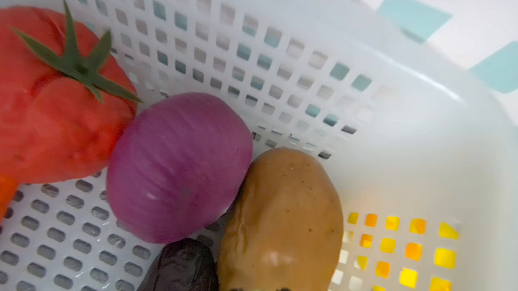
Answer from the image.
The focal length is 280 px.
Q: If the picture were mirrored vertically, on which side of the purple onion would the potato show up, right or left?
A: Right
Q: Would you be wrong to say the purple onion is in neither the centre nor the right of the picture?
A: No
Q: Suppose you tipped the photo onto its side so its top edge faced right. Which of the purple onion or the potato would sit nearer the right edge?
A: The purple onion
